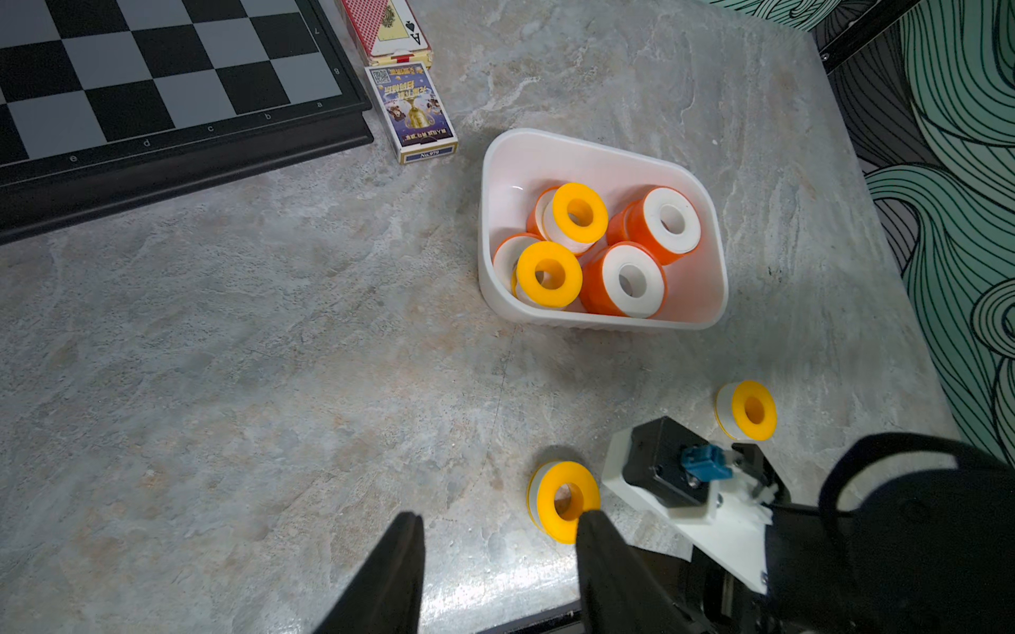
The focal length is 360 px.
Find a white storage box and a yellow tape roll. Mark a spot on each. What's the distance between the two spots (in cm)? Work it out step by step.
White storage box: at (533, 159), depth: about 34.7 cm
Yellow tape roll: at (544, 258), depth: about 31.9 cm
Offset in the image plane: about 9.6 cm
Depth offset = 34.7 - 31.9 = 2.8 cm
Distance = sqrt(offset in the image plane^2 + depth offset^2) = sqrt(9.6^2 + 2.8^2) = 10.0 cm
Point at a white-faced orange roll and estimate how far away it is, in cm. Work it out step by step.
Pixel: (625, 280)
Edge pixels: (620, 315), (629, 242)
Apparent size = sqrt((629 - 620)^2 + (315 - 242)^2) = 74 px
Actual size: about 7.1 cm
Distance = focal length * actual size / apparent size = 360 * 7.1 / 74 = 34.5 cm
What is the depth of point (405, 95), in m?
0.345
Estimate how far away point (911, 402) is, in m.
0.479
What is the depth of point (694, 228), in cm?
36.3
